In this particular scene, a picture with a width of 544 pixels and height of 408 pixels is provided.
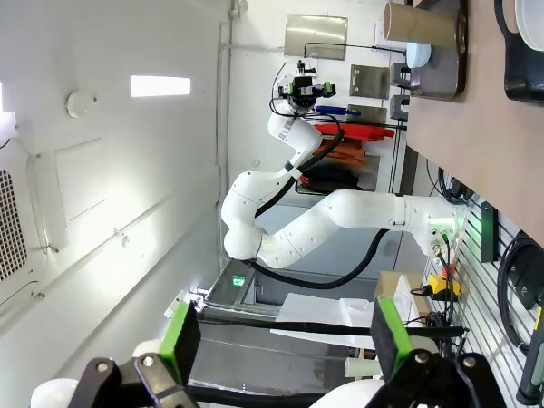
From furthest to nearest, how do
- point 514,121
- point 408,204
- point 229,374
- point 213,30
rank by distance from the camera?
1. point 213,30
2. point 229,374
3. point 408,204
4. point 514,121

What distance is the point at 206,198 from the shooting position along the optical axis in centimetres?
422.0

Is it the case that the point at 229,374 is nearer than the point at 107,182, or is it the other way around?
the point at 107,182

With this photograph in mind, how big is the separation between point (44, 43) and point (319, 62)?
11.627 feet

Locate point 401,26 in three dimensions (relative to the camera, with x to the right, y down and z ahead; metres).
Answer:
(0.247, -0.345, 0.538)

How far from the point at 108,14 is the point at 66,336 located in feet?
7.090

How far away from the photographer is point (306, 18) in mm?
3997

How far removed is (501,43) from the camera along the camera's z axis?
0.382 metres

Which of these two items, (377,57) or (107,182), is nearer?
(107,182)

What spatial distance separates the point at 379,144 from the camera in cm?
424.2

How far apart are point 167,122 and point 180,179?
68.6 centimetres

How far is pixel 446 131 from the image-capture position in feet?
2.149

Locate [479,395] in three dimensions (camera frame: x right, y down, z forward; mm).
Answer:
(60, 55, 70)

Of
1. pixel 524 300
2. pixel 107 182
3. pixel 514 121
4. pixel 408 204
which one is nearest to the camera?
pixel 514 121

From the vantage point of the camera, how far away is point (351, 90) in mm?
4169

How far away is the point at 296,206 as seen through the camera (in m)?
4.535

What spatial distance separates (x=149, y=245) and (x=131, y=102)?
1.257m

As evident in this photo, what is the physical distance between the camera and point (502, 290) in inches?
21.55

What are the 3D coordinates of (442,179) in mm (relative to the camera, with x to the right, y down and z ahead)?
(520, -76, 915)

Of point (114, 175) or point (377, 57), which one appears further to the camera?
point (377, 57)

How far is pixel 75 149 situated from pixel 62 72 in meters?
0.483

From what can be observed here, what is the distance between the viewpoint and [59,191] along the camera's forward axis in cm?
162.8

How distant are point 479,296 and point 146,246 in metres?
2.667
